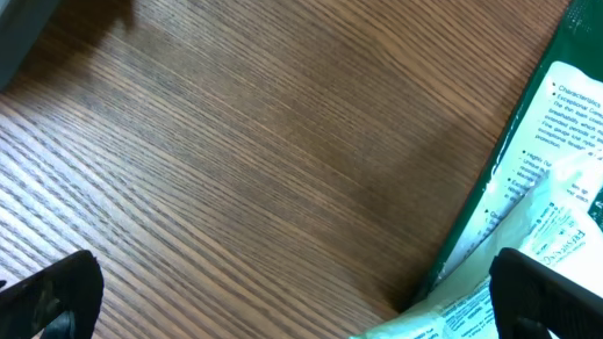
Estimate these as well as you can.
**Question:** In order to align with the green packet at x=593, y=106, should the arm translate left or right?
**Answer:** The green packet at x=593, y=106 lies to the gripper's right.

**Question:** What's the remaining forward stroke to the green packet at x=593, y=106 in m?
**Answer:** Moving straight along its axis, the tool tip reaches the level of the green packet at x=593, y=106 after 0.095 meters.

